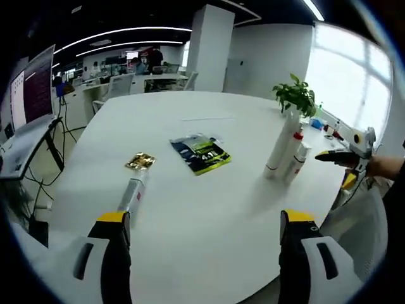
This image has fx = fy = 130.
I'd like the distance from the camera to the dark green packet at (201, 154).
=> 372 mm
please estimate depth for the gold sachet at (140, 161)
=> 315 mm
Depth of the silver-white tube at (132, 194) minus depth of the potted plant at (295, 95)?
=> -535 mm
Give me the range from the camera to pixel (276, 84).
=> 2276 mm
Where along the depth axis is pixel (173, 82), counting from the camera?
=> 2921 mm
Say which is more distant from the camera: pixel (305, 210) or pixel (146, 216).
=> pixel (305, 210)
